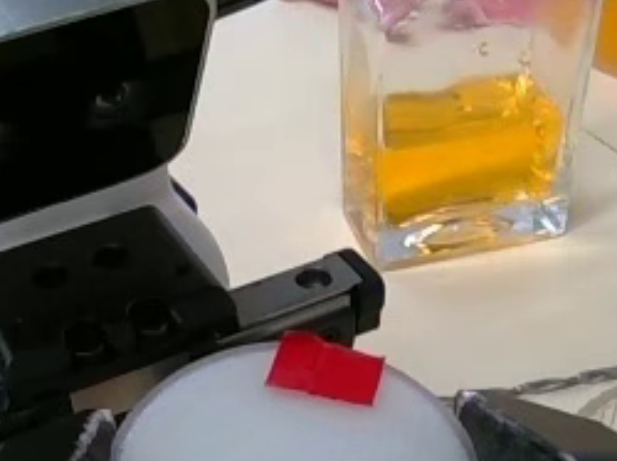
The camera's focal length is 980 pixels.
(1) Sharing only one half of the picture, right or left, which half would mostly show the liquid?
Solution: right
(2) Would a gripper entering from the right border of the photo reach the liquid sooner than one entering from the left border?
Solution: yes
